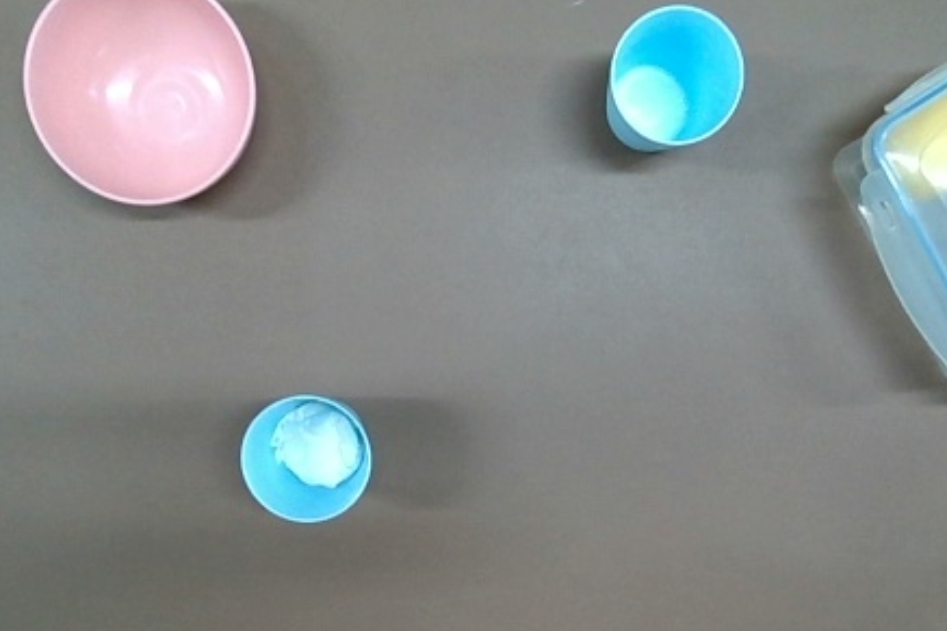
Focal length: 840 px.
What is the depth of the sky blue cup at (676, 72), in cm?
53.0
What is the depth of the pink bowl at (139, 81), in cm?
49.3
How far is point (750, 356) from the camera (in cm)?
57.7
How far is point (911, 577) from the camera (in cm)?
60.5
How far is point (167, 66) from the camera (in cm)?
52.1
